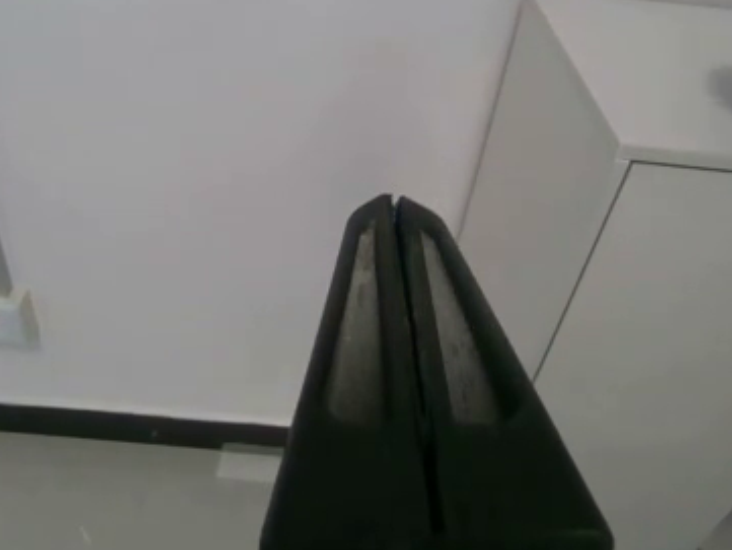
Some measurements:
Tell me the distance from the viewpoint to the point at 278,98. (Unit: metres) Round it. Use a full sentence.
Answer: The distance between the lens and the point at 278,98 is 0.59m.
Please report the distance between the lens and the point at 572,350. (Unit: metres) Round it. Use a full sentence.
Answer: Measured from the camera, the point at 572,350 is 0.43m away.
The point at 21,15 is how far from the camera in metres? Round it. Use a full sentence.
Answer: The point at 21,15 lies at roughly 0.53m from the camera.
